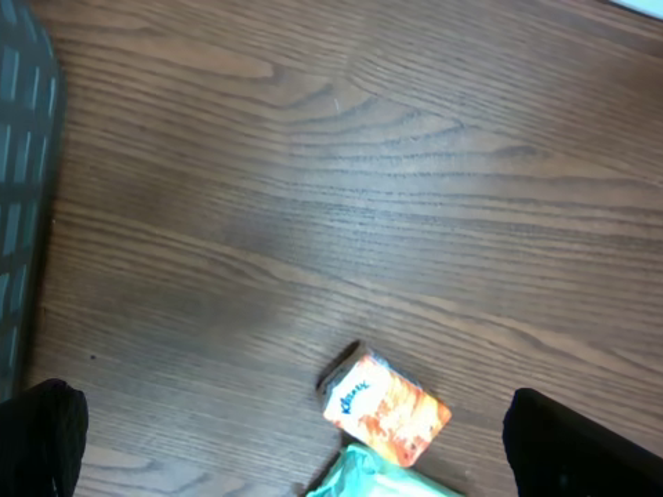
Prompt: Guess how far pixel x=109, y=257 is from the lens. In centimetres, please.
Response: 28.7 centimetres

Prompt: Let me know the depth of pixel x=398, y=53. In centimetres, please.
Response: 30.1 centimetres

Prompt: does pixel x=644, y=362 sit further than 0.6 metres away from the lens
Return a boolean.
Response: false

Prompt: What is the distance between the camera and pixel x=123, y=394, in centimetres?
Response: 29.8 centimetres

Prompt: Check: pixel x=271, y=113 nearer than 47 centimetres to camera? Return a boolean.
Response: true

